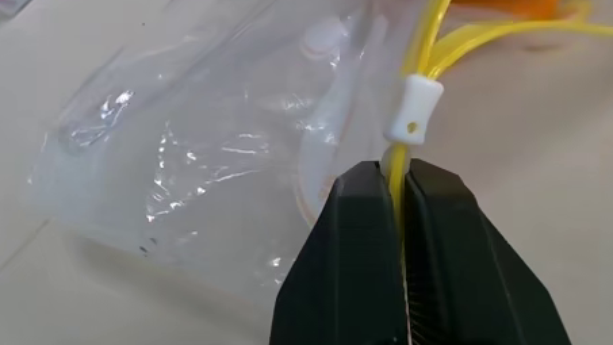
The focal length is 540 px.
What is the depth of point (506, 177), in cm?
14.7
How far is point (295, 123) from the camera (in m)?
0.19
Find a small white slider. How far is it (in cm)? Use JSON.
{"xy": [410, 106], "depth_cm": 8.5}
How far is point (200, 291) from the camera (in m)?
0.16
